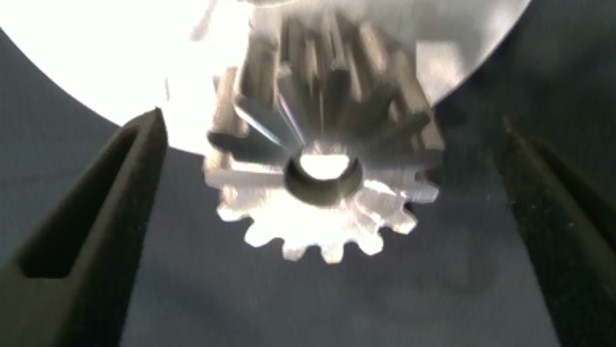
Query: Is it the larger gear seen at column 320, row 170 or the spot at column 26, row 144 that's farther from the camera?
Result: The spot at column 26, row 144
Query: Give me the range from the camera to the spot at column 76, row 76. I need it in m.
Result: Roughly 0.129 metres
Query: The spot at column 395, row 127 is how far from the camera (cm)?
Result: Roughly 10.6 centimetres
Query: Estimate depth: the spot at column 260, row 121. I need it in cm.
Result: Roughly 10.5 centimetres
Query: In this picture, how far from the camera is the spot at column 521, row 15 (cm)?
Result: Roughly 13.0 centimetres
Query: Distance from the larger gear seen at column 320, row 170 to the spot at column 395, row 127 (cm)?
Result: Roughly 2.1 centimetres
